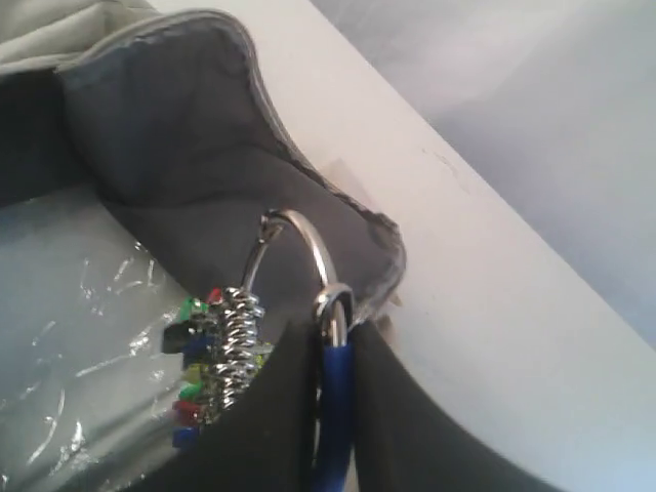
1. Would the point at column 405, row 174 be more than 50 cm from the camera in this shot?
Yep
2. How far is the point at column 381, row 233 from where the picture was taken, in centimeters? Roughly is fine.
47 cm
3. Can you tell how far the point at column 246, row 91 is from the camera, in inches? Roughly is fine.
18 in
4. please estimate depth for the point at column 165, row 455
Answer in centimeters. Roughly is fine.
7 cm
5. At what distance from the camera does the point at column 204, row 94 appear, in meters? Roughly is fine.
0.42 m
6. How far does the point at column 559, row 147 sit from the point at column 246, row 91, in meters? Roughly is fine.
0.39 m
